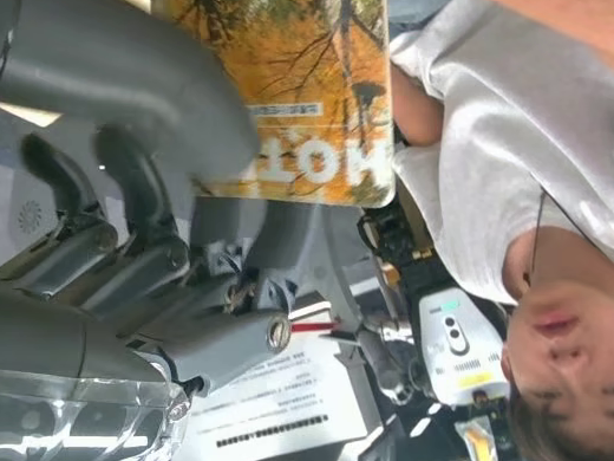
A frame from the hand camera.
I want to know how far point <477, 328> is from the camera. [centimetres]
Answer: It's 181.6 centimetres away.
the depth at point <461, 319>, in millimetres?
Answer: 1832 millimetres.
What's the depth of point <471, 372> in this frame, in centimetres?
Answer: It's about 181.2 centimetres away.
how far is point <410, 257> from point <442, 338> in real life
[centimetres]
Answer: Best guess: 33.3 centimetres.
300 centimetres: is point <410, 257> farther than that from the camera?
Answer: Nope.
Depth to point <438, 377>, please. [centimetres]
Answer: I'd estimate 184.1 centimetres.
